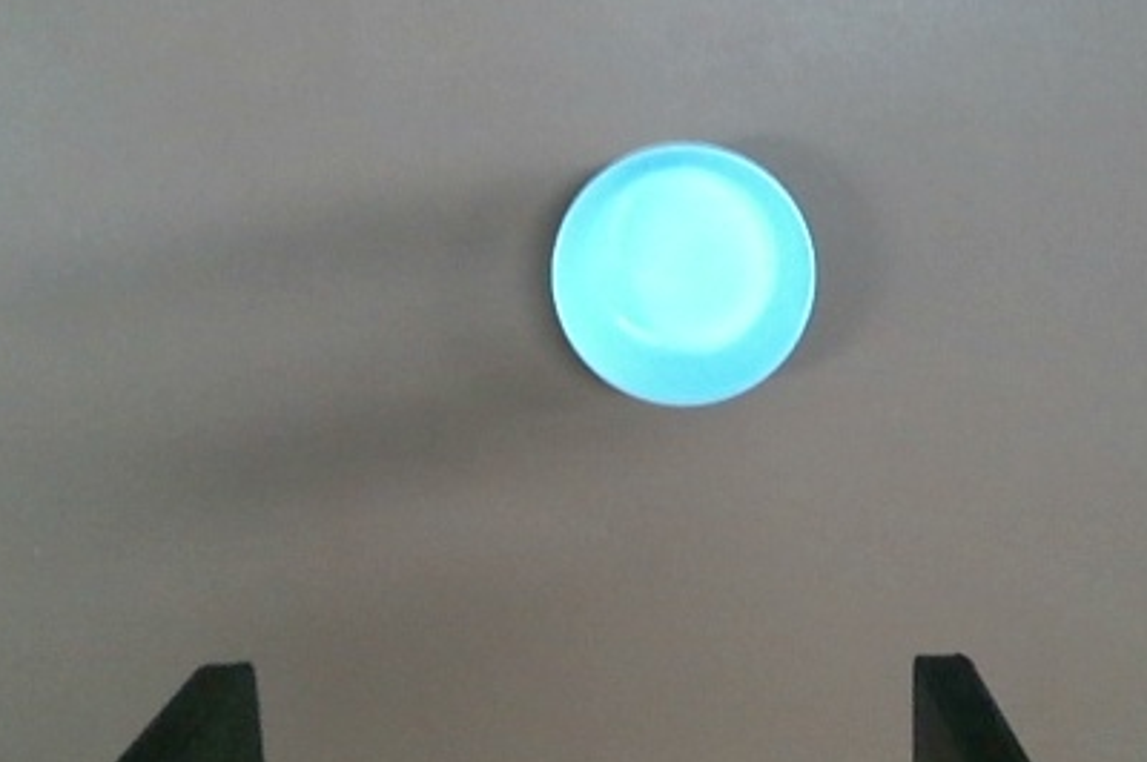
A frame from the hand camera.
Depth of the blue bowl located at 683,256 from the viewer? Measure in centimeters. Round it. Depth: 54 cm.
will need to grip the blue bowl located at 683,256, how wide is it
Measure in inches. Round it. I'd say 5 in.
